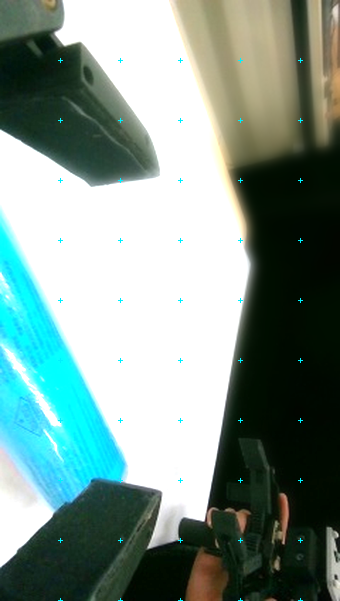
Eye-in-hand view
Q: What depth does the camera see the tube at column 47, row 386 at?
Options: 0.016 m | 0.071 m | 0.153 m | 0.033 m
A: 0.153 m
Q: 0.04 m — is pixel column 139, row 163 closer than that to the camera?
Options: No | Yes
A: No
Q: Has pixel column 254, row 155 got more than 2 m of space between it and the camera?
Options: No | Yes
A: No
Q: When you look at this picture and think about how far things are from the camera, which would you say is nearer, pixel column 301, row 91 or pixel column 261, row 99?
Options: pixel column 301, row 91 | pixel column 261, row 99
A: pixel column 301, row 91
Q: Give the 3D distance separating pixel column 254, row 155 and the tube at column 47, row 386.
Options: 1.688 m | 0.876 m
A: 1.688 m
